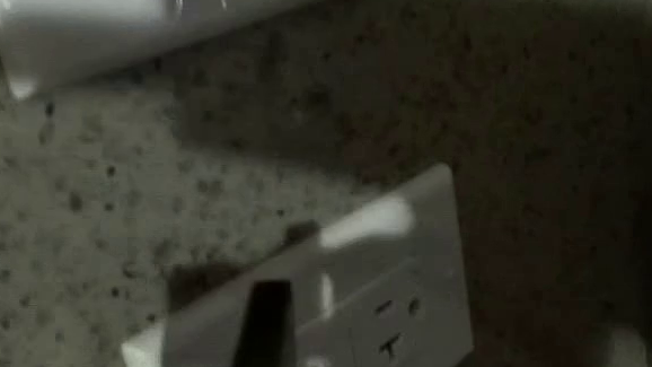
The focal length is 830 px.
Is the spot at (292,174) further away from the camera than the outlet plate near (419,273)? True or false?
False.
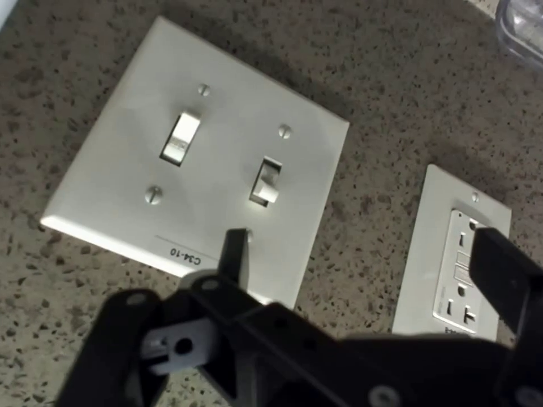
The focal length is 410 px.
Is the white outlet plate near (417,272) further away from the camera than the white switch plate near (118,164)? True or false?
True.
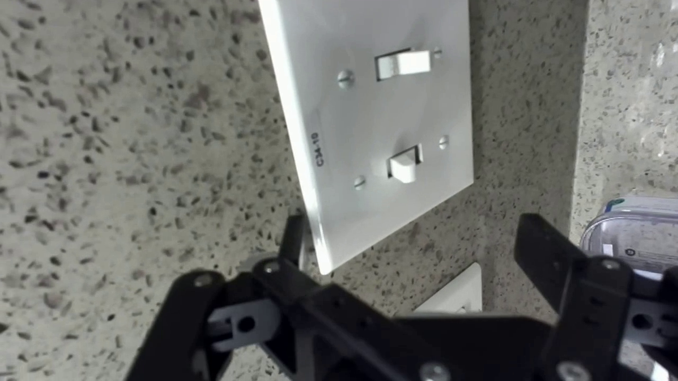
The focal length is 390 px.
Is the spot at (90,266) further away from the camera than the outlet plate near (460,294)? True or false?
False.
